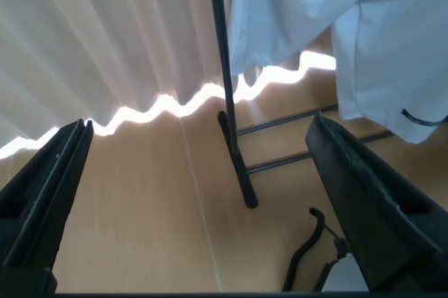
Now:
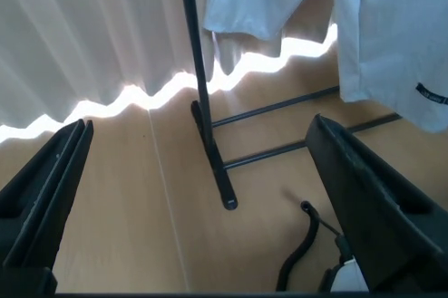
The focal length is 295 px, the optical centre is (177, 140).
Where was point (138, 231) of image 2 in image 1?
[174, 224]
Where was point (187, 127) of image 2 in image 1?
[214, 133]
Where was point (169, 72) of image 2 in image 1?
[198, 83]
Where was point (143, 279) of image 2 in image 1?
[179, 263]
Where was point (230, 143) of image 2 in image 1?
[252, 150]
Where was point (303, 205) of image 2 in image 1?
[311, 210]
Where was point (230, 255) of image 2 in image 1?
[251, 247]
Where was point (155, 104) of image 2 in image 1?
[186, 112]
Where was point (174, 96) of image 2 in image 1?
[202, 104]
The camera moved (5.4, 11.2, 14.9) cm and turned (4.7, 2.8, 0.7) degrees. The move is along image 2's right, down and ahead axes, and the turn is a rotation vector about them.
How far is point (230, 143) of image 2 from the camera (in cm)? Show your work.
In image 1: (252, 150)
Lens distortion: small
With the camera's turn undone = (252, 150) rotated by (-4.7, -2.8, -0.7) degrees = (237, 173)
Shift in y = 173 - 143 = 30 px
Pixels from centre = 173 - 140 = 33 px
Depth = (focal length * move down - pixels from centre * move ahead) / shift = (295 * 11.2 - 33 * 14.9) / 30 = (3304 - 491.7) / 30 = 2812.3 / 30 = 93.7 cm
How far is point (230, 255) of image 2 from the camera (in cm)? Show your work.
In image 1: (251, 247)
Lens distortion: small
With the camera's turn undone = (251, 247) rotated by (-4.7, -2.8, -0.7) degrees = (240, 273)
Shift in y = 273 - 255 = 18 px
Pixels from centre = 273 - 140 = 133 px
Depth = (focal length * move down - pixels from centre * move ahead) / shift = (295 * 11.2 - 133 * 14.9) / 18 = (3304 - 1981.7) / 18 = 1322.3 / 18 = 73.5 cm
